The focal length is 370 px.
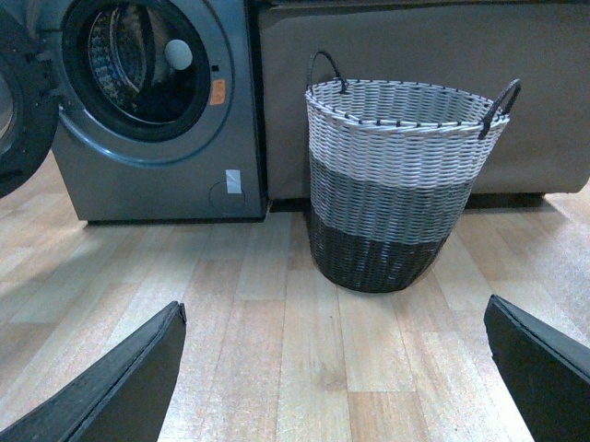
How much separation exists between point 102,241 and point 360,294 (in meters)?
0.767

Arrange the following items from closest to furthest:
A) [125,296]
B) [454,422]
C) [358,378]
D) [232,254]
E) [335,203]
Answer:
[454,422] → [358,378] → [335,203] → [125,296] → [232,254]

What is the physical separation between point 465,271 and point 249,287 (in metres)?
0.552

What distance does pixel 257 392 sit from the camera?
654 mm

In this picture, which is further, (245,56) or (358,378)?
(245,56)

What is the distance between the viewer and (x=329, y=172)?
2.499 ft

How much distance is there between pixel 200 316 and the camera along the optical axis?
0.832 metres

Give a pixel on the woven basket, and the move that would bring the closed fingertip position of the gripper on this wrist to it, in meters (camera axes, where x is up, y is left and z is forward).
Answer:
(401, 184), offset (0.101, -0.196, 0.603)

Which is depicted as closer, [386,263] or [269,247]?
[386,263]

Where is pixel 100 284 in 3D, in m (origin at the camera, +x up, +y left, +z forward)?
(-0.150, 0.500, 0.934)

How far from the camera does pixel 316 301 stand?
85.8 cm

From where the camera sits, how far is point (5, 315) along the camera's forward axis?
844mm

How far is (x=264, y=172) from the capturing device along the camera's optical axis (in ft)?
3.520

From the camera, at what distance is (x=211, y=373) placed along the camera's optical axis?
0.694 meters

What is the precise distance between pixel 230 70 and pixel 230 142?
0.176 metres

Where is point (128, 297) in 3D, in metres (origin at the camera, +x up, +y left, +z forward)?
(-0.176, 0.405, 0.889)

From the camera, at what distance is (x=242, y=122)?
3.067 ft

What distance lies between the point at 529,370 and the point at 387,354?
0.695m
